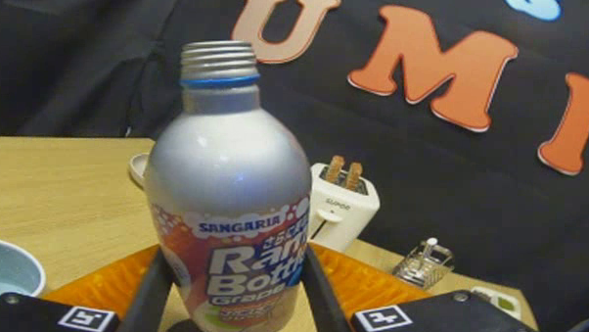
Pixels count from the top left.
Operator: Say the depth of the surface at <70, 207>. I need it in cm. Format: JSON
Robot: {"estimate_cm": 34.0}
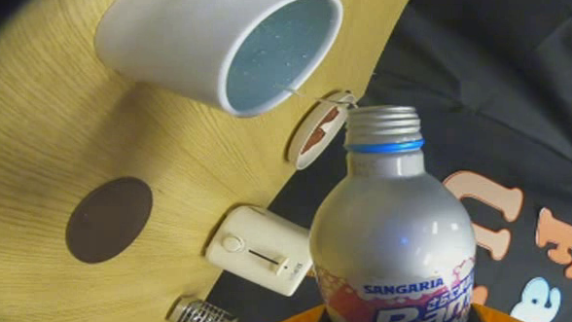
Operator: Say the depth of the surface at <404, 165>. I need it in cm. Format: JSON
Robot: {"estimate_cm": 9.8}
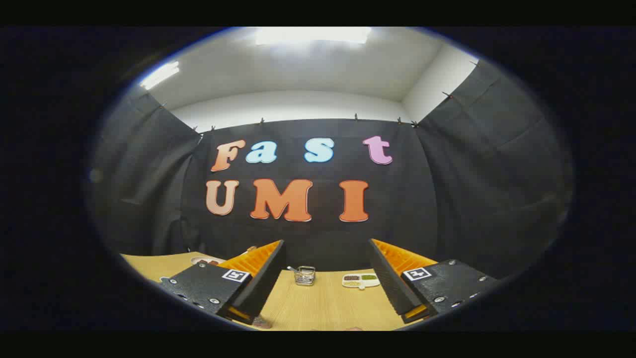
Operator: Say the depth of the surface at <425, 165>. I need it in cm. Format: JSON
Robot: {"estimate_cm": 93.0}
